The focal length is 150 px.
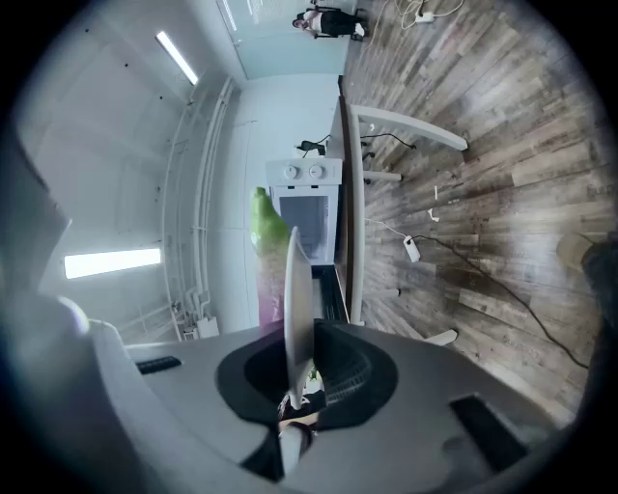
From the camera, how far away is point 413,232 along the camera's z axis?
1088 mm

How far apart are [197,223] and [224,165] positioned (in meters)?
1.34

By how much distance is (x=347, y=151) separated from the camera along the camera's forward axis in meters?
0.42

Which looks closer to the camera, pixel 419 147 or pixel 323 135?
pixel 419 147

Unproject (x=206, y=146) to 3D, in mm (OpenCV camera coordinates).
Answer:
(-1948, -1855, 2095)

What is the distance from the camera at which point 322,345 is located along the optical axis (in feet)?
0.29

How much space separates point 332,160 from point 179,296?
3194 mm

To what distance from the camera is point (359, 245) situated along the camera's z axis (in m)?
0.46

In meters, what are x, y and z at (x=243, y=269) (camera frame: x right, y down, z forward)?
(-1.279, 0.492, 2.673)

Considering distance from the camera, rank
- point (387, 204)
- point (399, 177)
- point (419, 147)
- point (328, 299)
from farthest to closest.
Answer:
point (387, 204) > point (399, 177) > point (419, 147) > point (328, 299)

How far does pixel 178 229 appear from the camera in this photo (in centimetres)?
217.3

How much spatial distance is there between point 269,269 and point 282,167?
395mm

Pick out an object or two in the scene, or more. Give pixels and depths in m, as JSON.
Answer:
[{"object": "eggplant", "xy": [266, 240], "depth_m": 0.107}, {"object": "microwave", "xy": [309, 173], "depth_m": 0.416}, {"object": "plate", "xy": [297, 289], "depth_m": 0.092}]

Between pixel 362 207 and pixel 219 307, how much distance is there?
3375 millimetres

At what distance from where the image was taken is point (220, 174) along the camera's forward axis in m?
2.54

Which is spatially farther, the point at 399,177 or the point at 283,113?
the point at 283,113

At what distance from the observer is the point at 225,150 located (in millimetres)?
2513

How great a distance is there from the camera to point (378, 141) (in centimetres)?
144.9
